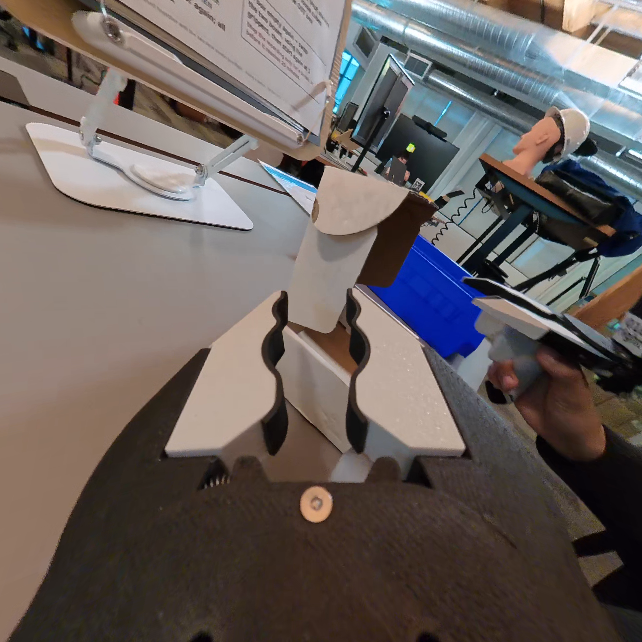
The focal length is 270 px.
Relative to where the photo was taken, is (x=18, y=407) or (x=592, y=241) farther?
(x=592, y=241)

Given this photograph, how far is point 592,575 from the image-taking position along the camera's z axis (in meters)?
1.138

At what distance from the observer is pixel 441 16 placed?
400.4 centimetres

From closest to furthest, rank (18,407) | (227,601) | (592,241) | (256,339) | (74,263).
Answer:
(227,601)
(256,339)
(18,407)
(74,263)
(592,241)

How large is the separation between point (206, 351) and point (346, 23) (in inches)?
18.20

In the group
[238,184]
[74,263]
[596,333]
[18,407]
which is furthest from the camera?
[238,184]

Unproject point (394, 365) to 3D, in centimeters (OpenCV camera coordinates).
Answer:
(2.4, 1.5, 8.7)

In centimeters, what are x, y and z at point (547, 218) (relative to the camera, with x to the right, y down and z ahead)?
(144.8, -65.8, 172.4)

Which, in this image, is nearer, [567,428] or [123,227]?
[123,227]

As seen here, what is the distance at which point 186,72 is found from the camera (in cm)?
21.7

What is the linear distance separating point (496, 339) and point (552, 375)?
6.2 cm

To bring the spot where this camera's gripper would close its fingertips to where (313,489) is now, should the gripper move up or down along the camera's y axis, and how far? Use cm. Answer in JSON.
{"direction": "down", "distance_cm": 4.7}

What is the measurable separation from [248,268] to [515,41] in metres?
5.506

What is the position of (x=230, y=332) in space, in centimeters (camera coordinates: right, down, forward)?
(-3.4, 0.4, 10.2)

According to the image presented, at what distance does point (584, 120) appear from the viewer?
1385 millimetres

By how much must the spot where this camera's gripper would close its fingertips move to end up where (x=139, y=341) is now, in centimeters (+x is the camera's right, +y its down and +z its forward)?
(-12.6, 2.9, 3.5)

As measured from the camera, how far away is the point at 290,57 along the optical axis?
0.959 ft

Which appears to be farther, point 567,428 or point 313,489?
point 567,428

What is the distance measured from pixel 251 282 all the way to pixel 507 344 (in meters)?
0.278

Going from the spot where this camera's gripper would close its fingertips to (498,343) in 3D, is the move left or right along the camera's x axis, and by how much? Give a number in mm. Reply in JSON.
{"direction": "right", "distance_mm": 178}

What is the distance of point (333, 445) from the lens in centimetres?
21.0

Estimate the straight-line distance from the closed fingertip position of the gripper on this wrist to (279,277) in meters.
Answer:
0.214

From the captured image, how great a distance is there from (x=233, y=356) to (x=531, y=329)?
269 mm

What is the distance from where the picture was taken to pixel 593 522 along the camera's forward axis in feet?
5.454

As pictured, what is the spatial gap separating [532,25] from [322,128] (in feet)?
17.349

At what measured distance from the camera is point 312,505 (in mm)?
52

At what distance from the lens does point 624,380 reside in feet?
0.877
